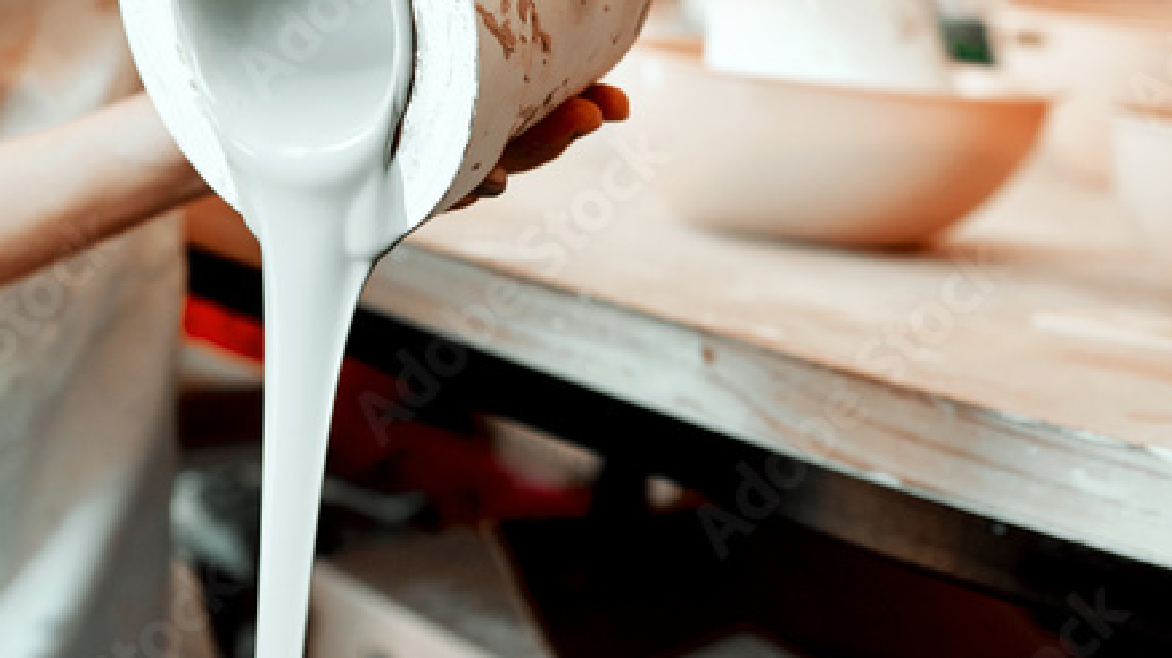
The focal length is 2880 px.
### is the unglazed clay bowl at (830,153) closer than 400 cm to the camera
Yes.

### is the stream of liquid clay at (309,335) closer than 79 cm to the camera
No.

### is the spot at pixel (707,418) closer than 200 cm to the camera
Yes.

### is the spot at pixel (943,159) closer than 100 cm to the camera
No.

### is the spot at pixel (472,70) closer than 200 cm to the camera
Yes.

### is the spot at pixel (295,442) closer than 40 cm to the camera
No.

